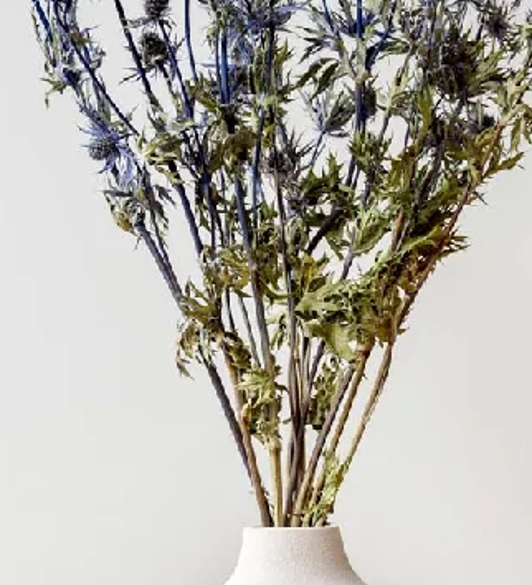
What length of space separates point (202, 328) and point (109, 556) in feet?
1.39

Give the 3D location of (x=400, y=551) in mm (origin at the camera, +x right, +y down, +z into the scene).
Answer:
(115, 221, 1260)

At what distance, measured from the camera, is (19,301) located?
4.22ft

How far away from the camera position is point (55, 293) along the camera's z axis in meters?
1.29

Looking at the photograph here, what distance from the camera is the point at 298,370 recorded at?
0.90 m

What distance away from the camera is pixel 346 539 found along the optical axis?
127cm

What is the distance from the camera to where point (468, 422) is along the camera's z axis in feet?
4.18

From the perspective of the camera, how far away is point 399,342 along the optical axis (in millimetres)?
1273

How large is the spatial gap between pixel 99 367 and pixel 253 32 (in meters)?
0.47

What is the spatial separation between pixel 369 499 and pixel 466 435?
0.33 feet

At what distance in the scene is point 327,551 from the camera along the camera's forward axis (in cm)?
89

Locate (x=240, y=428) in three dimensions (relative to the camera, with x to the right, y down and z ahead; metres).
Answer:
(-0.02, 0.08, 0.92)

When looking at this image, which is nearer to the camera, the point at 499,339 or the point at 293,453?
the point at 293,453

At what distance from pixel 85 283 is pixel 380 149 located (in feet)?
1.51

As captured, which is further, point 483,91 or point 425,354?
point 425,354

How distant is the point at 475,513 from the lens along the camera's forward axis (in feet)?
4.15

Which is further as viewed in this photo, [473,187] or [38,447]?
[38,447]

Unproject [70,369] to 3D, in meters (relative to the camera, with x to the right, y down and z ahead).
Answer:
(-0.17, 0.07, 1.28)

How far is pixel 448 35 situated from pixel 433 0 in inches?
0.8

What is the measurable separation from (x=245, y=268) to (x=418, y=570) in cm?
47

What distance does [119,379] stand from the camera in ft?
4.19
